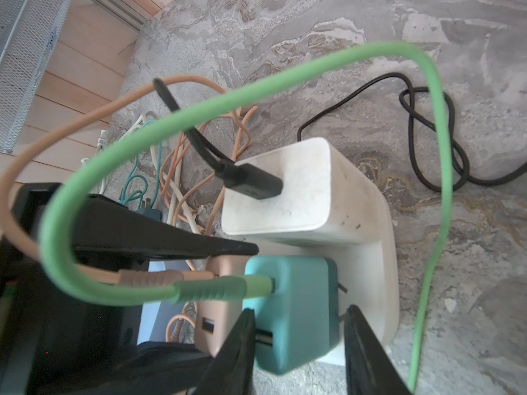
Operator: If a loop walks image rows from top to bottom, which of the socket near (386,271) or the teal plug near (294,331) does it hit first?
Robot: The socket
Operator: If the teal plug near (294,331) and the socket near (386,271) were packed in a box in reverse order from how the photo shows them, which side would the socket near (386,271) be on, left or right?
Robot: Left
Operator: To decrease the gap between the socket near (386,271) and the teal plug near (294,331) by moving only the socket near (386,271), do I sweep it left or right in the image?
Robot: Left
